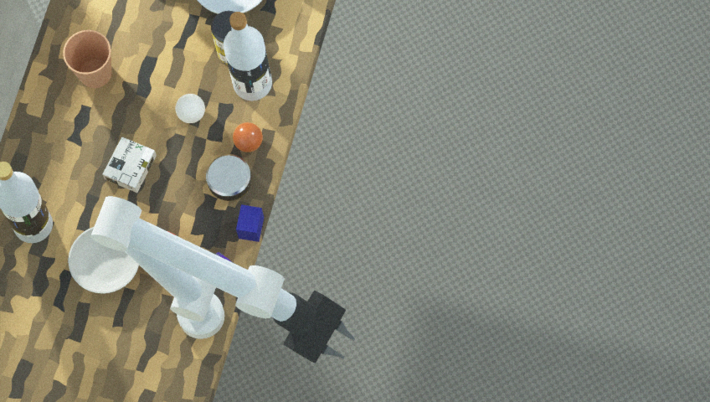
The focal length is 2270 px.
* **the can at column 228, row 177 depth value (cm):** 432
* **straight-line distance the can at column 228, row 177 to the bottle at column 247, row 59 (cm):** 24
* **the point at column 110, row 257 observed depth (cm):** 431
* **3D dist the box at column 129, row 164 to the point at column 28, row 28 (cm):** 101
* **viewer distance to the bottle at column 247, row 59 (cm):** 422
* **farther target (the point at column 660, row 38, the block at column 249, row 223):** point at column 660, row 38
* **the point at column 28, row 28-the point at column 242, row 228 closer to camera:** point at column 242, row 228
